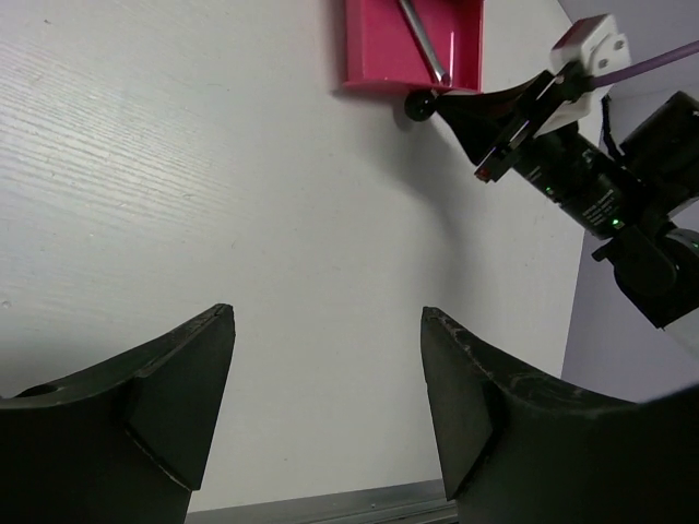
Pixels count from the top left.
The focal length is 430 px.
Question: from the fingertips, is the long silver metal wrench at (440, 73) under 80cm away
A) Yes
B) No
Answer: A

